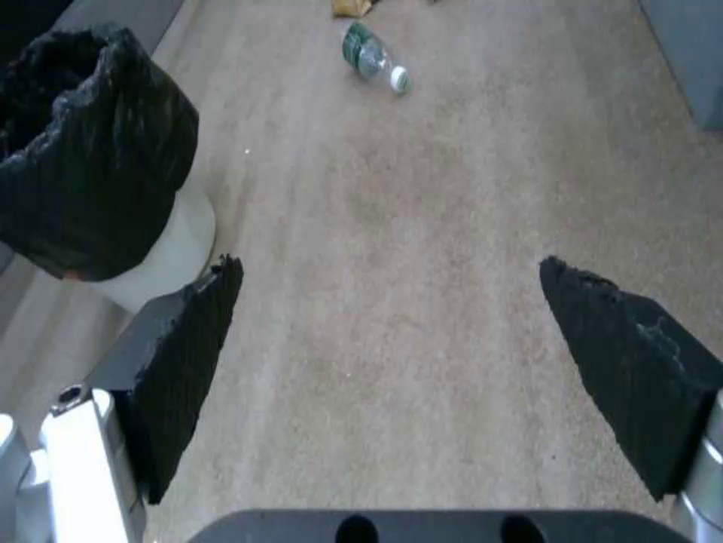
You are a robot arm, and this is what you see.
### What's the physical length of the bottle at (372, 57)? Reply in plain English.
The longest visible dimension of the bottle at (372, 57) is 152 millimetres.

